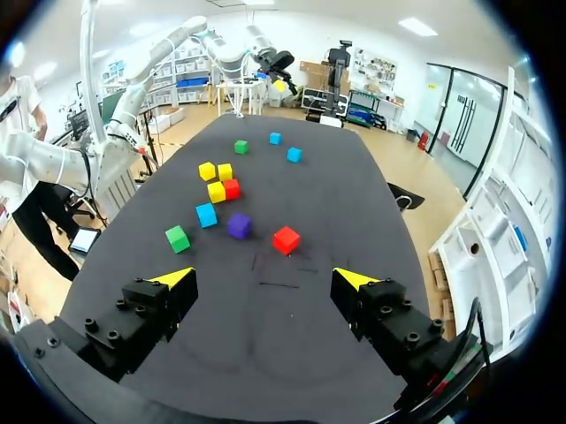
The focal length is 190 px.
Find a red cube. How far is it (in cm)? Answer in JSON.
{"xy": [286, 240], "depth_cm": 29.0}
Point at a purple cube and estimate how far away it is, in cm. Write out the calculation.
Location: (240, 223)
Edge pixels: (234, 237), (243, 216)
Size in the image = sqrt((243 - 234)^2 + (237 - 216)^2) = 23 px
Actual size: about 4.0 cm
Depth = focal length * actual size / size in the image = 190 * 4.0 / 23 = 33.0 cm
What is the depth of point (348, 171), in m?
0.507
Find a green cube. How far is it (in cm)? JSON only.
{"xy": [178, 238], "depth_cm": 27.0}
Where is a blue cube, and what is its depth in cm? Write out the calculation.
Location: (205, 211)
Edge pixels: (203, 204), (210, 225)
Size in the image = sqrt((210 - 203)^2 + (225 - 204)^2) = 22 px
Actual size: about 4.0 cm
Depth = focal length * actual size / size in the image = 190 * 4.0 / 22 = 34.5 cm
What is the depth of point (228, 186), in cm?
37.7
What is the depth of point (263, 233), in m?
0.329
